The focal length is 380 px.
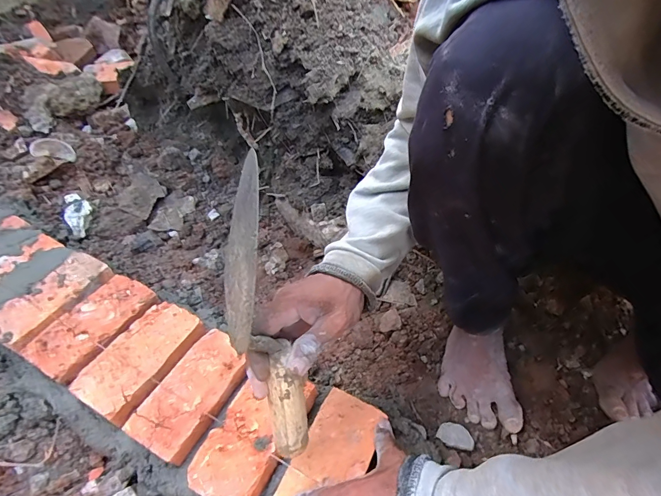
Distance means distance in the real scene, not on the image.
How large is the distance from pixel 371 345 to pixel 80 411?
0.395m

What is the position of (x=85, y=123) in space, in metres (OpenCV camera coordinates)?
(-0.592, -0.303, 0.974)

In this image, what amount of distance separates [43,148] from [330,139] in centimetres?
68.1

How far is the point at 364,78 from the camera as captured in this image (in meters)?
0.544

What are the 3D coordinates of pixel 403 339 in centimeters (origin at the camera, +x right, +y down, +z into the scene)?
(11.5, 14.2, 57.9)

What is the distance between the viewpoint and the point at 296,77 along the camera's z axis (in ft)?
1.853

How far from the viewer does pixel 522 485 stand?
25.6 centimetres

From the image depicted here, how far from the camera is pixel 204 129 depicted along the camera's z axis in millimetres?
798

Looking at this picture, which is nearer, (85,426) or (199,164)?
(85,426)

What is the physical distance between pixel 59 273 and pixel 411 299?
550mm

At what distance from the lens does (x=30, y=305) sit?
574 mm

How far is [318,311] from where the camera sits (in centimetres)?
34.4

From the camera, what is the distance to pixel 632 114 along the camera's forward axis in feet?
0.445

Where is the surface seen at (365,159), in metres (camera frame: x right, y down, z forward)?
(0.056, -0.135, 0.577)

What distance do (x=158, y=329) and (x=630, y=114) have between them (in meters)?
0.560

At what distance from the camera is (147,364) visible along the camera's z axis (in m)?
0.510

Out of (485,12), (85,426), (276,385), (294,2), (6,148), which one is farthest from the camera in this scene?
(6,148)

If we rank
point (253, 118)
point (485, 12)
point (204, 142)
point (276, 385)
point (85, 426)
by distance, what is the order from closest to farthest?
point (485, 12) → point (276, 385) → point (85, 426) → point (253, 118) → point (204, 142)

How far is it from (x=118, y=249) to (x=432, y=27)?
0.694 m

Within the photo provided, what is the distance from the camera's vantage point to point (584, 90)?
6.51 inches

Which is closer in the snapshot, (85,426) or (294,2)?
(85,426)

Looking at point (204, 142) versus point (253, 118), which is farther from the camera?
point (204, 142)

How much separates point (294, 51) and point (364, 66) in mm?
101
